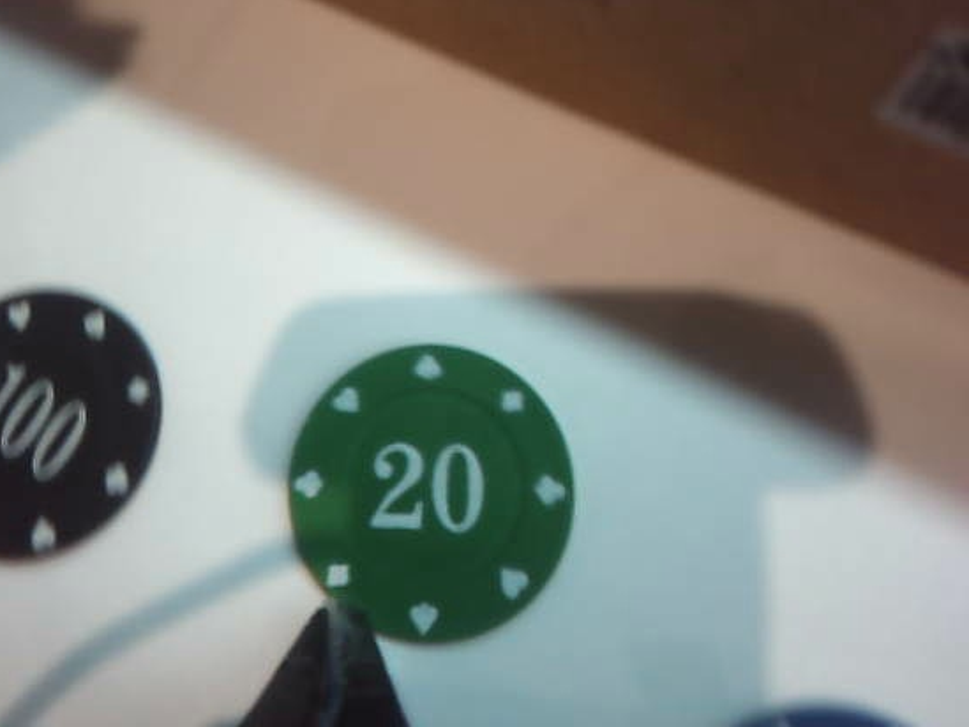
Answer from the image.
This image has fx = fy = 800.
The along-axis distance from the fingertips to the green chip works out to 18 millimetres.
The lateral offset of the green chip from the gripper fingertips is 11 millimetres to the right.
